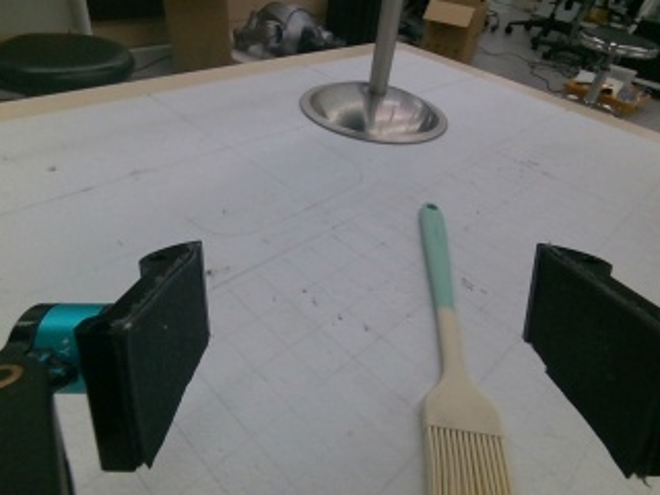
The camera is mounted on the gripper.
the spot at pixel [349, 254]-the pastry brush @ [448, 349] closer to camera: the pastry brush @ [448, 349]
the spot at pixel [42, 56]-the spot at pixel [316, 339] closer to camera: the spot at pixel [316, 339]
the spot at pixel [531, 201]-the spot at pixel [341, 93] closer to camera: the spot at pixel [531, 201]
line length the spot at pixel [341, 93] to the pastry brush @ [448, 349]: 12.9 inches
